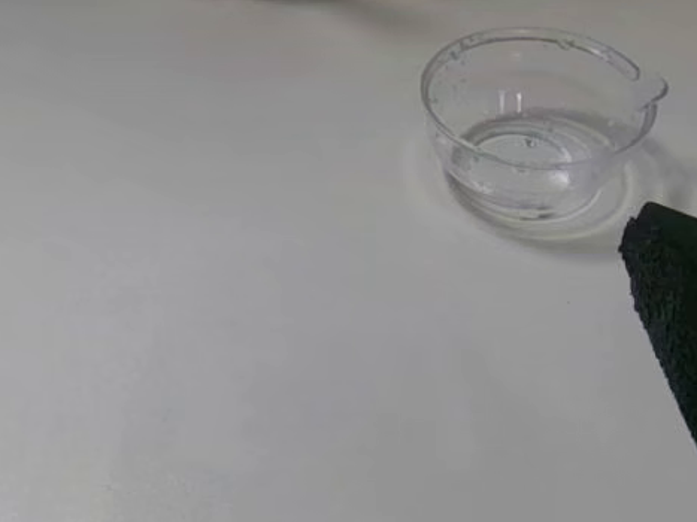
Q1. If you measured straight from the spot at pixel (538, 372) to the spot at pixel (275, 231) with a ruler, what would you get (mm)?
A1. 114 millimetres

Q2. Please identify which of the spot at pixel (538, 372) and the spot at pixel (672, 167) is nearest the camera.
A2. The spot at pixel (538, 372)

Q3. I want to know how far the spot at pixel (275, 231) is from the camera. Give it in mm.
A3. 390 millimetres

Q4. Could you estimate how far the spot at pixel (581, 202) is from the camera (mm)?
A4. 407 millimetres

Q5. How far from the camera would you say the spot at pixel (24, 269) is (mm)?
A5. 371 millimetres

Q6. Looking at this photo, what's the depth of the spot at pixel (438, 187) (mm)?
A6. 411 millimetres

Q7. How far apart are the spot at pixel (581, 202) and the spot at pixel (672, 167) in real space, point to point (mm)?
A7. 45 millimetres

